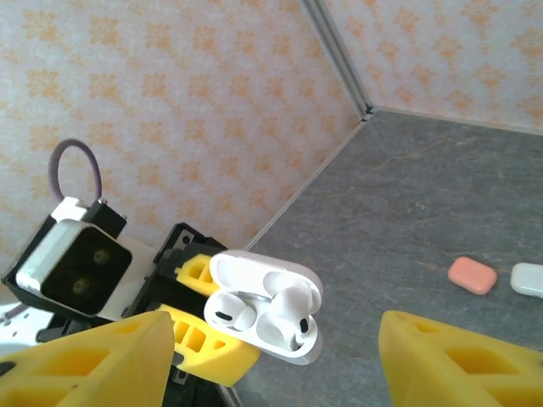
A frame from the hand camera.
Input: How far does the hand need to go straight ahead to be even with the open case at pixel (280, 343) in centimetres? Answer in JSON.
Output: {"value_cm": 4}
Input: Please give the horizontal and the vertical move that line up the jaws with the open case. I need it in centimetres. Answer in JSON. Use signs: + is right and down.
Output: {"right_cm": 0, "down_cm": 5}
